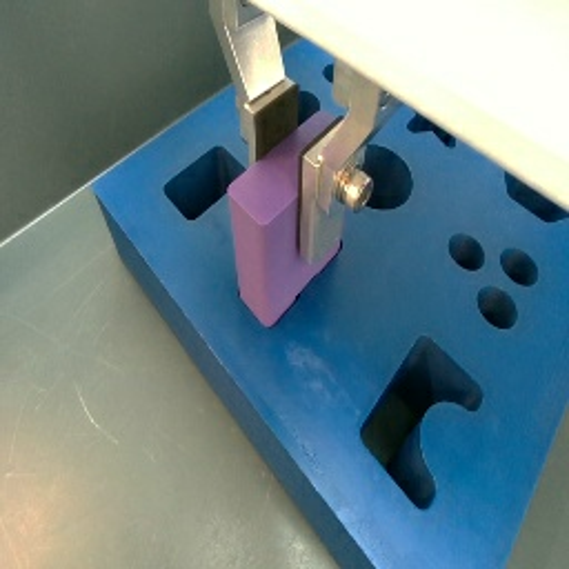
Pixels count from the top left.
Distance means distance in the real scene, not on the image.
- straight-line distance point (x=403, y=210) to point (x=43, y=350): 8 inches
- range offset point (x=250, y=370) behind point (x=483, y=134): 3 inches
- point (x=43, y=350) depth from viewpoint: 8 inches
- nearest pick (point (x=403, y=210), point (x=470, y=501)): Point (x=470, y=501)
- depth reading for point (x=36, y=267): 9 inches
- lens-to-point (x=16, y=90) distance: 9 inches
- estimated 3D distance, point (x=470, y=501) to point (x=36, y=267): 10 inches
- direct distance point (x=250, y=370)–point (x=483, y=134): 4 inches
